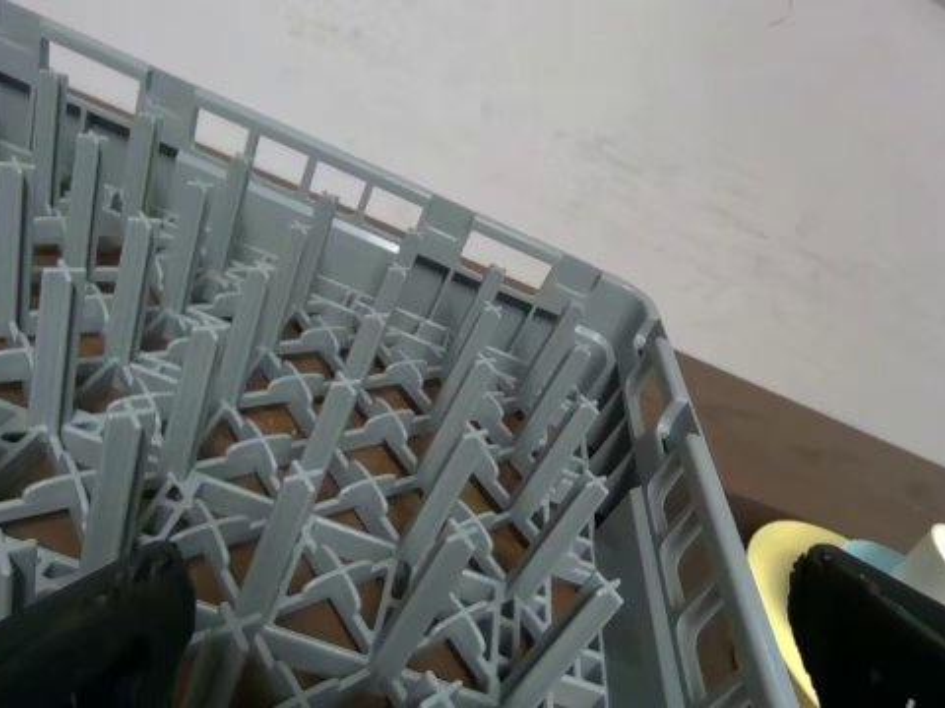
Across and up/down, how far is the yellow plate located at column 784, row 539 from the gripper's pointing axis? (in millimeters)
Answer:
right: 199 millimeters / down: 224 millimeters
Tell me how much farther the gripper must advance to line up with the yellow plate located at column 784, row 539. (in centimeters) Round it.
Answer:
26 centimeters
